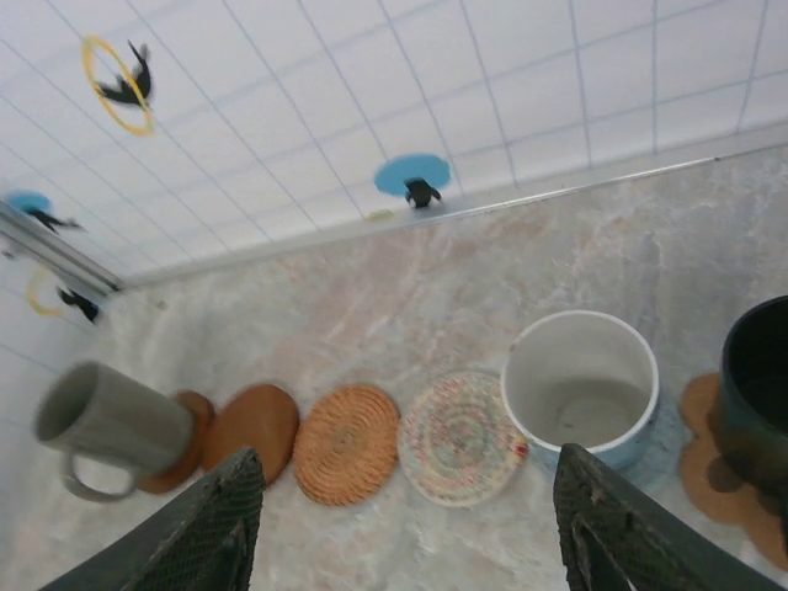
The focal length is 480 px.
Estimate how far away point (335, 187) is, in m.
0.575
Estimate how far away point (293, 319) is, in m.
0.543
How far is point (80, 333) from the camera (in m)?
0.764
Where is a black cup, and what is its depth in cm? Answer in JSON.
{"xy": [751, 418], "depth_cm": 22.1}
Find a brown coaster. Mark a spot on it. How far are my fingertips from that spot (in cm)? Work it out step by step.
Where the fingertips would meet: pixel (409, 472), depth ≈ 9.5 cm
Brown coaster: pixel (346, 442), depth ≈ 42.2 cm
Ahead = object depth - fingertip depth = 42.2 - 9.5 = 32.7 cm
Right of the fingertips ≈ -4.8 cm
Down from the fingertips ≈ 9.3 cm
Total distance = √(ahead² + right² + down²) = √(32.7² + (-4.8)² + 9.3²) = 34.3 cm
